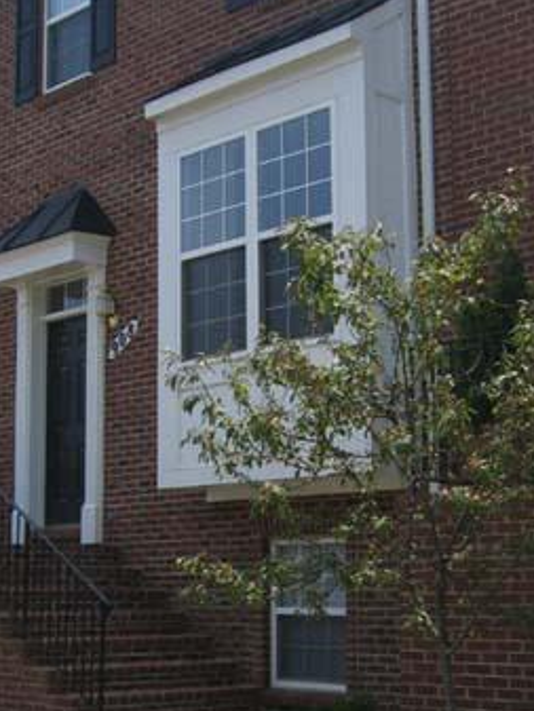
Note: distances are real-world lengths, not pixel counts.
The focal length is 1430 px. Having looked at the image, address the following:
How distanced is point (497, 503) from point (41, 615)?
5567 millimetres

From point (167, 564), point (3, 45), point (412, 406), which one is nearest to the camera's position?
point (412, 406)

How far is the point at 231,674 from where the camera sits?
11707 mm

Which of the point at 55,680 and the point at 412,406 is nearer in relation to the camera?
the point at 412,406

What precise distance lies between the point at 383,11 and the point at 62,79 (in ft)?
15.7

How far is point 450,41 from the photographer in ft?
35.8

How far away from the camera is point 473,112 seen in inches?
419

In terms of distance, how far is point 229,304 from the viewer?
11.7m

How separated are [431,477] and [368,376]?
0.63 metres

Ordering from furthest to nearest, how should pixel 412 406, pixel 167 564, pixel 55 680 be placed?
1. pixel 167 564
2. pixel 55 680
3. pixel 412 406

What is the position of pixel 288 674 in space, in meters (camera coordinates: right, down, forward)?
(0.17, 2.61, 11.62)

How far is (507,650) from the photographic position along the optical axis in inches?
332

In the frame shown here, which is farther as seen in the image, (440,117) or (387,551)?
(440,117)

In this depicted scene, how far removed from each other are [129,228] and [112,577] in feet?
10.7

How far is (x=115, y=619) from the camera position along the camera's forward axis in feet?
39.0

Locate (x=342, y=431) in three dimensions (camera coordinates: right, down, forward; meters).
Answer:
(0.39, 0.39, 7.31)

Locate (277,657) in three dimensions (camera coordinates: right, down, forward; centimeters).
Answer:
(9, 249, 1170)

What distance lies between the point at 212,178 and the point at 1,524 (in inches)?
179

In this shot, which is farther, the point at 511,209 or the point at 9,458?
the point at 9,458

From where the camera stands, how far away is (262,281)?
37.2 feet

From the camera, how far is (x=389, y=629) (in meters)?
10.5

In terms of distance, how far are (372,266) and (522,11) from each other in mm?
3904

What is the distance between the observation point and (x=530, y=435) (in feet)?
23.1
